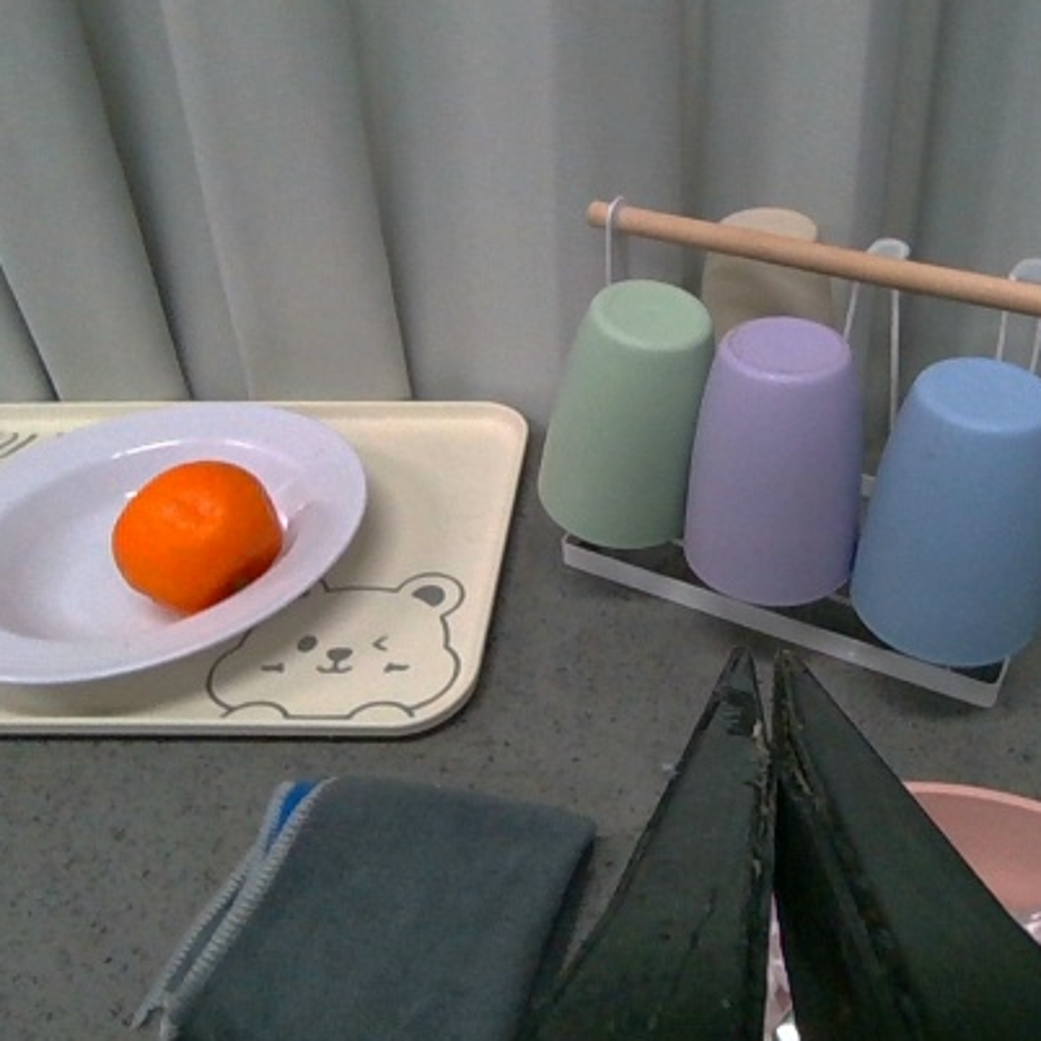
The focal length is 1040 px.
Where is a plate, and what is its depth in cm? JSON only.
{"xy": [9, 589], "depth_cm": 51.9}
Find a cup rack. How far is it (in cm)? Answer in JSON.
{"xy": [824, 627], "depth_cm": 48.9}
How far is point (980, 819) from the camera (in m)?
0.300
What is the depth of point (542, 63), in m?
0.532
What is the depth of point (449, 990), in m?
0.337
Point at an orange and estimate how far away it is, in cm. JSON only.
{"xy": [198, 534], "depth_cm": 48.7}
